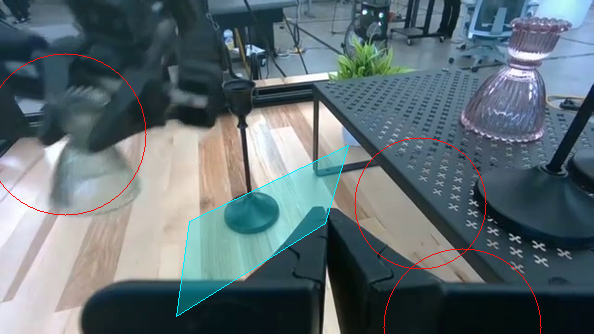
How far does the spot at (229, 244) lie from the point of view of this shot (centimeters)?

34.4 centimeters

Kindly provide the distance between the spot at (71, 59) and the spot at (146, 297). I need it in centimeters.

29.7 centimeters

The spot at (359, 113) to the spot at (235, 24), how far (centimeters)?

79.5 centimeters

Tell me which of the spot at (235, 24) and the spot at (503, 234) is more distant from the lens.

The spot at (235, 24)

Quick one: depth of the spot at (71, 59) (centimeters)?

25.2 centimeters

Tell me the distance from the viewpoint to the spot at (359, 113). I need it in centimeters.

30.4 centimeters

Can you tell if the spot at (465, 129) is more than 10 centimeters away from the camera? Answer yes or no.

Yes

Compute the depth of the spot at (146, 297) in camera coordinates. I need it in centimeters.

3.5 centimeters

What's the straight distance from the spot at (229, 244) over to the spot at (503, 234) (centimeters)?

26.4 centimeters

